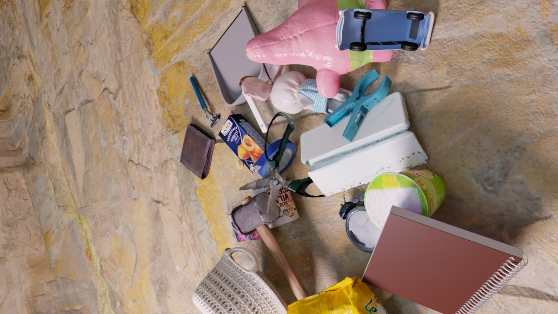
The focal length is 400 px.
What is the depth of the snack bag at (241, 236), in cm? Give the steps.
Edges: (229, 219), (261, 238)
Physical size ~ 8.8 cm
Size in the image = sqrt((261 - 229)**2 + (238 - 219)**2) = 37 px
Distance = focal length * physical size / size in the image = 400 * 8.8 / 37 = 95.1 cm
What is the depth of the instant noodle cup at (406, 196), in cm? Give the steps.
Edges: (364, 207), (445, 184)
Physical size ~ 12.8 cm
Size in the image = sqrt((445 - 364)**2 + (207 - 184)**2) = 84 px
Distance = focal length * physical size / size in the image = 400 * 12.8 / 84 = 61.0 cm
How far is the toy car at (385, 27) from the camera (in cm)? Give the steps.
Edges: (336, 30), (432, 30)
Physical size ~ 13.9 cm
Size in the image = 432 - 336 = 96 px
Distance = focal length * physical size / size in the image = 400 * 13.9 / 96 = 57.9 cm
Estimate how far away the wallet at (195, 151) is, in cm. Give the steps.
Edges: (188, 124), (204, 179)
Physical size ~ 14.9 cm
Size in the image = sqrt((204 - 188)**2 + (179 - 124)**2) = 57 px
Distance = focal length * physical size / size in the image = 400 * 14.9 / 57 = 104.6 cm
